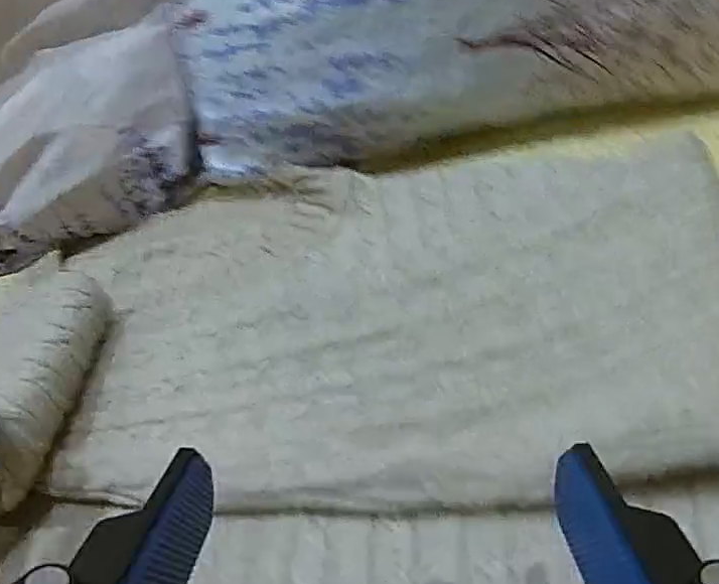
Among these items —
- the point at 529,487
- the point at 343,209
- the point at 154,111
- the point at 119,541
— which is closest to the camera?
the point at 119,541

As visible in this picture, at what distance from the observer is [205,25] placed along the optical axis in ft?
0.913

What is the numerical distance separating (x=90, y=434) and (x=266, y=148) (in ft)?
0.520

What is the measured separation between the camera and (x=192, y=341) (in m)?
0.255

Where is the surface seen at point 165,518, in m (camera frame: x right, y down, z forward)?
(-0.031, 0.036, 0.091)

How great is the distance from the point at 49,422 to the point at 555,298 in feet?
0.669

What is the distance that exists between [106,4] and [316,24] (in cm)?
13.5

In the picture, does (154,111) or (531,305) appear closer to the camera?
(531,305)

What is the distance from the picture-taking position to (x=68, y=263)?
353 millimetres

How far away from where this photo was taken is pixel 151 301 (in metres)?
0.290

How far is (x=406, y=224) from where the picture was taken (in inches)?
10.31

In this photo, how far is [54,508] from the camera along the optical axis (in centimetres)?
21.3

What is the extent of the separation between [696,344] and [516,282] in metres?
0.069

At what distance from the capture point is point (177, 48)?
1.036ft

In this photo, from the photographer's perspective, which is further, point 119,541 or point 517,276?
point 517,276

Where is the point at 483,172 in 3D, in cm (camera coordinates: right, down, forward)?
(5.5, -5.3, 27.0)

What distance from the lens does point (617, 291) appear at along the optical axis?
0.629 ft
